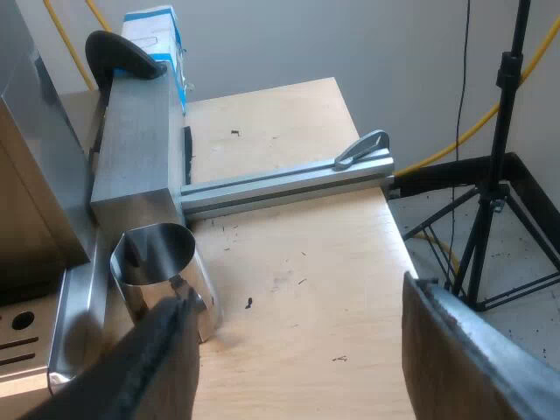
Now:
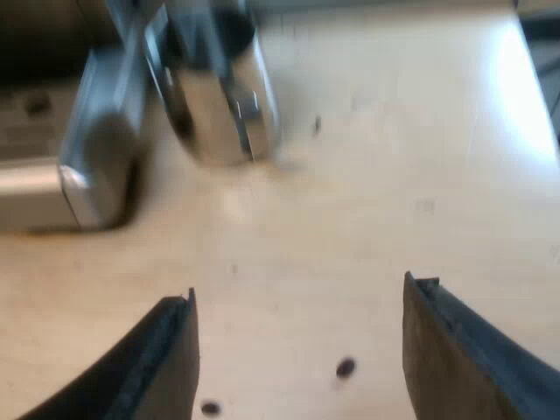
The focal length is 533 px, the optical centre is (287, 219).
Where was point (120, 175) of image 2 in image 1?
hidden
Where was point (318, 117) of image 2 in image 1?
[249, 298]
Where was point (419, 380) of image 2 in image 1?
on the gripper
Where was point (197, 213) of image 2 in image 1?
hidden
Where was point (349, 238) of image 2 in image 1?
[285, 391]
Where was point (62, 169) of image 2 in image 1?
[50, 375]
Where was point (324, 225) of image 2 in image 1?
[264, 384]
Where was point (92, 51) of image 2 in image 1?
[65, 270]
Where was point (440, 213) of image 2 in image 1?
[352, 360]
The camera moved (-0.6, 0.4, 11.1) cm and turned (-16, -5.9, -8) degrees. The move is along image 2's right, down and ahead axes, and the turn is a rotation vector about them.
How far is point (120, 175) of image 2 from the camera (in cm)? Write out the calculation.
Same point in image 1: hidden, so can't triangulate
Depth: about 35.9 cm
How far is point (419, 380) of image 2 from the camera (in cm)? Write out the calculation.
Same point in image 1: it moves with the camera, so can't triangulate
Depth: about 11.5 cm
